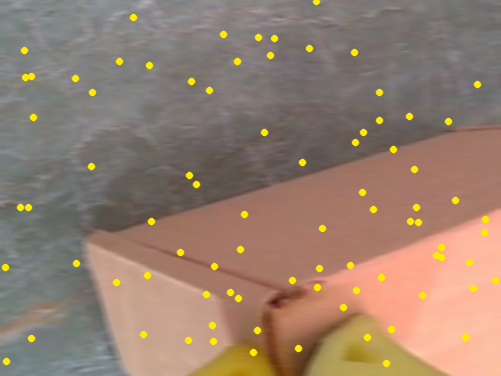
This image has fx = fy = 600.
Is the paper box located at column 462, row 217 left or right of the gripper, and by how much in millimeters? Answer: right 31 mm
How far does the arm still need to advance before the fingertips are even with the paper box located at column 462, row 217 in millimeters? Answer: about 25 mm
